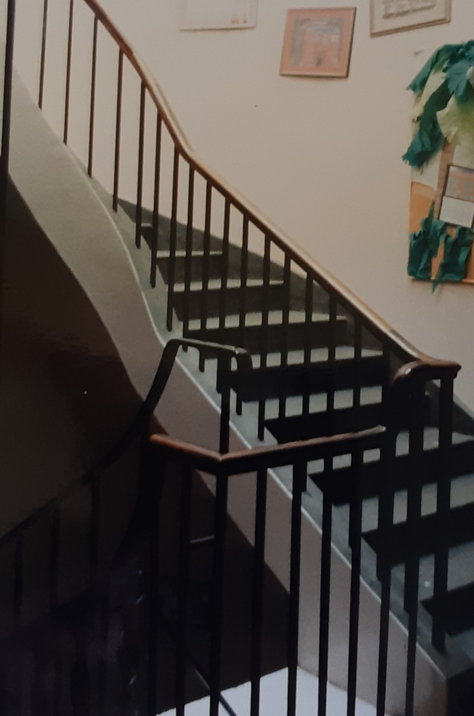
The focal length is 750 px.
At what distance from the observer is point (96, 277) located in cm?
217

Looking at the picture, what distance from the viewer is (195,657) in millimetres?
2645

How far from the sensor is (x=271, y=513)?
241 cm

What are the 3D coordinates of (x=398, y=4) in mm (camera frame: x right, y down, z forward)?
(673, -1473, 3052)

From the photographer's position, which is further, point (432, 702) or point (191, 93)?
point (191, 93)

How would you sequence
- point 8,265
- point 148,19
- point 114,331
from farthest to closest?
point 148,19
point 114,331
point 8,265

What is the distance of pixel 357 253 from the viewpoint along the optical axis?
10.5 feet

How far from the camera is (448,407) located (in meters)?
2.07

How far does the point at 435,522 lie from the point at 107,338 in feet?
3.44

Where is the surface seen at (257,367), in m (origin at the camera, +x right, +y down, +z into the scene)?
(0.07, 0.03, 2.54)

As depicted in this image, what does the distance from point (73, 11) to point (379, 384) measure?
6.18 ft

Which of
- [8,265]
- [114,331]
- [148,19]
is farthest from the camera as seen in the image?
[148,19]

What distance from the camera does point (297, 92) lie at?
323 centimetres

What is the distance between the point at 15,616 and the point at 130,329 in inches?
33.2

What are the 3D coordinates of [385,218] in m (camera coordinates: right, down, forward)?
(0.63, -0.59, 3.13)

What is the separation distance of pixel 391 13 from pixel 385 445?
6.63ft

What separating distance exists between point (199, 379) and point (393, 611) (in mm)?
925

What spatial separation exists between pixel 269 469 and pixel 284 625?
0.76m

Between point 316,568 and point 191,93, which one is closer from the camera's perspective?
point 316,568

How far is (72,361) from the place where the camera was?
186cm

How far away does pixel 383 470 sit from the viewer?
6.42 ft

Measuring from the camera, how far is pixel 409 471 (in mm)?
2044

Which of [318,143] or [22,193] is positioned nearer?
[22,193]
